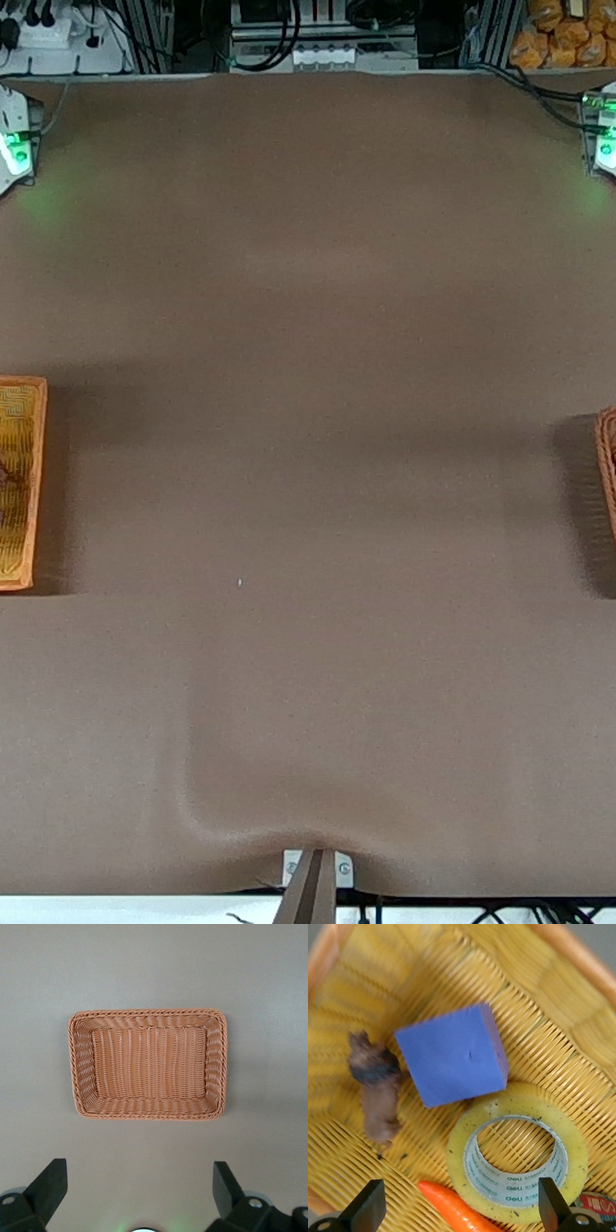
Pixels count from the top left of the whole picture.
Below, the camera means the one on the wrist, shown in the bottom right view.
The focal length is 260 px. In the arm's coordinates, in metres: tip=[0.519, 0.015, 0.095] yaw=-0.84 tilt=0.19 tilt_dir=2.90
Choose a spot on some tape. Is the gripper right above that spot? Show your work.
Tape: pixel (574, 1156)
Where the gripper would land: (478, 1138)
Error right in the image ≈ 0.075 m
Error up in the image ≈ 0.001 m
Image right, in the arm's axes = (cos(yaw), sin(yaw)) = (cos(-0.84), sin(-0.84)) = (0.667, -0.745)
Image up, in the arm's axes = (-sin(yaw), cos(yaw)) = (0.745, 0.667)
Move = error right × image right + error up × image up = 0.075 × (0.667, -0.745) + 0.001 × (0.745, 0.667) = (0.051, -0.055) m
Goal = tip + move = (0.519, 0.015) + (0.051, -0.055) = (0.570, -0.040) m
Distance to move = √(0.051² + (-0.055)²) = 0.075 m
Lined up (within 0.02 m)? 0.075 ≥ 0.02, so no
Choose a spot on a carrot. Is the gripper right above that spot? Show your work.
Carrot: pixel (465, 1217)
Where the gripper would land: (478, 1138)
Error right in the image ≈ -0.015 m
Error up in the image ≈ -0.087 m
Image right, in the arm's axes = (cos(yaw), sin(yaw)) = (cos(-0.84), sin(-0.84)) = (0.667, -0.745)
Image up, in the arm's axes = (-sin(yaw), cos(yaw)) = (0.745, 0.667)
Move = error right × image right + error up × image up = -0.015 × (0.667, -0.745) + (-0.087) × (0.745, 0.667) = (-0.075, -0.047) m
Goal = tip + move = (0.519, 0.015) + (-0.075, -0.047) = (0.444, -0.032) m
Distance to move = √((-0.075)² + (-0.047)²) = 0.089 m
Lined up (within 0.02 m)? 0.089 ≥ 0.02, so no
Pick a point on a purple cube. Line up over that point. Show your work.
Purple cube: pixel (451, 1053)
Where the gripper would land: (478, 1138)
Error right in the image ≈ -0.012 m
Error up in the image ≈ 0.078 m
Image right, in the arm's axes = (cos(yaw), sin(yaw)) = (cos(-0.84), sin(-0.84)) = (0.667, -0.745)
Image up, in the arm's axes = (-sin(yaw), cos(yaw)) = (0.745, 0.667)
Move = error right × image right + error up × image up = -0.012 × (0.667, -0.745) + 0.078 × (0.745, 0.667) = (0.050, 0.061) m
Goal = tip + move = (0.519, 0.015) + (0.050, 0.061) = (0.569, 0.076) m
Distance to move = √(0.050² + 0.061²) = 0.079 m
Lined up already (within 0.02 m)? 0.079 ≥ 0.02, so no
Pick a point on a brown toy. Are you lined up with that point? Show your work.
Brown toy: pixel (376, 1086)
Where the gripper would land: (478, 1138)
Error right in the image ≈ -0.075 m
Error up in the image ≈ 0.051 m
Image right, in the arm's axes = (cos(yaw), sin(yaw)) = (cos(-0.84), sin(-0.84)) = (0.667, -0.745)
Image up, in the arm's axes = (-sin(yaw), cos(yaw)) = (0.745, 0.667)
Move = error right × image right + error up × image up = -0.075 × (0.667, -0.745) + 0.051 × (0.745, 0.667) = (-0.012, 0.090) m
Goal = tip + move = (0.519, 0.015) + (-0.012, 0.090) = (0.507, 0.105) m
Distance to move = √((-0.012)² + 0.090²) = 0.091 m
Lined up (within 0.02 m)? 0.091 ≥ 0.02, so no
